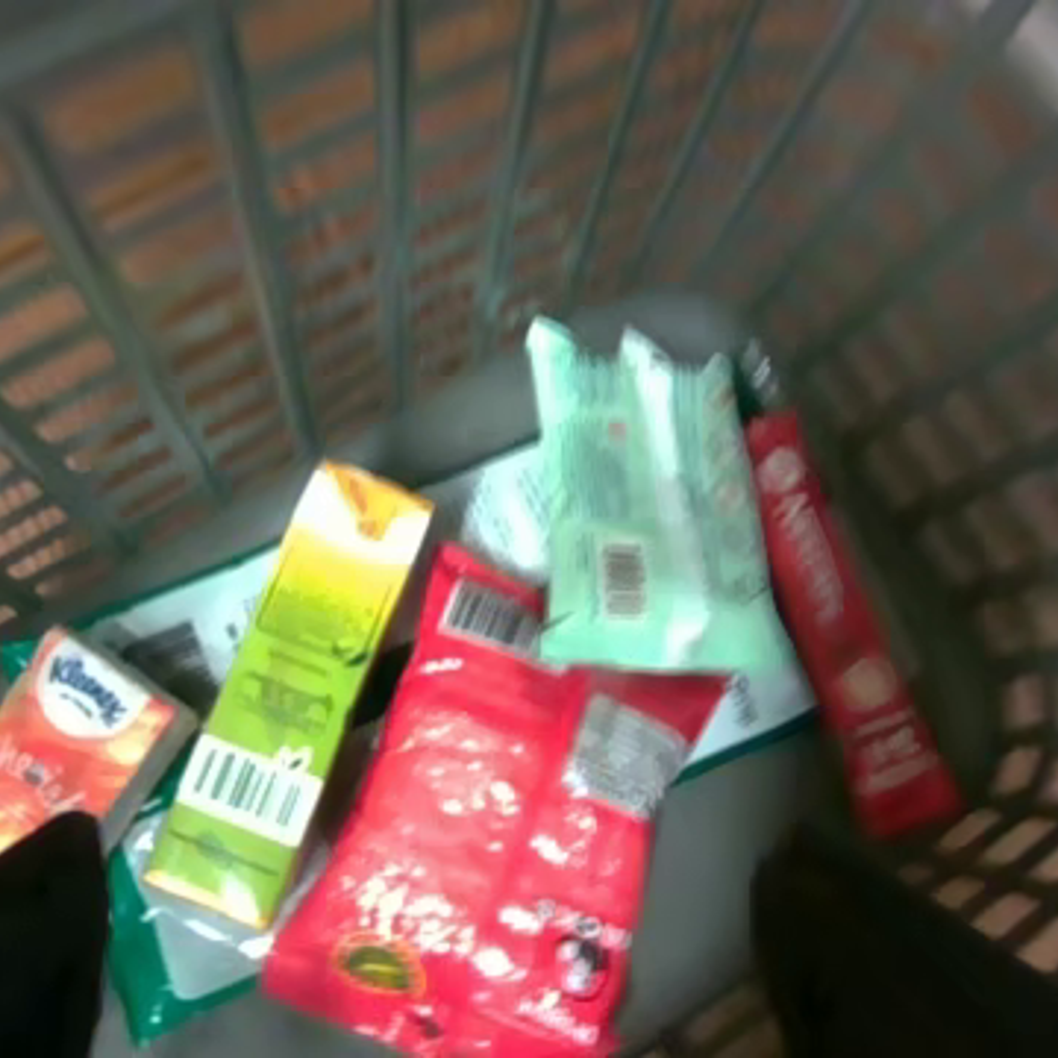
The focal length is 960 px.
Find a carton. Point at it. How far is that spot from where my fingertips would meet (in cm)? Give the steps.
Where the fingertips would meet: pixel (417, 868), depth: about 9.5 cm
Carton: pixel (227, 850), depth: about 26.5 cm
Ahead = object depth - fingertip depth = 26.5 - 9.5 = 17.0 cm
Right of the fingertips: about -5.5 cm
Down from the fingertips: about 5.5 cm
Straight-line distance = sqrt(ahead^2 + right^2 + down^2) = sqrt(17.0^2 + (-5.5)^2 + 5.5^2) = 18.7 cm
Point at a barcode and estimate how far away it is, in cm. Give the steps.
Pixel: (239, 789)
Edges: (188, 765), (311, 813)
Apparent size = sqrt((311 - 188)^2 + (813 - 765)^2) = 132 px
Physical size: about 3.7 cm
Distance = focal length * physical size / apparent size = 960 * 3.7 / 132 = 26.9 cm
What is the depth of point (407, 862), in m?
0.292
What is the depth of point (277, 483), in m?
0.349
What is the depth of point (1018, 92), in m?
0.241
